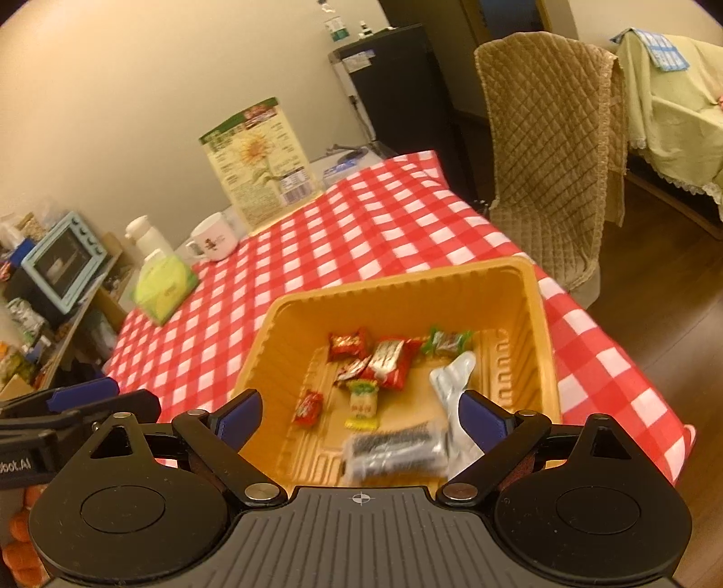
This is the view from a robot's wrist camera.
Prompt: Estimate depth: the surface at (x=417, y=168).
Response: It's roughly 63.6 centimeters from the lens.

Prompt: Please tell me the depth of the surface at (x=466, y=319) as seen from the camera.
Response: About 31.4 centimeters from the camera.

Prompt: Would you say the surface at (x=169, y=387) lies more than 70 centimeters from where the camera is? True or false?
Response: false

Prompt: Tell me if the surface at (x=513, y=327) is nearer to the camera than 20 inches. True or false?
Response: true

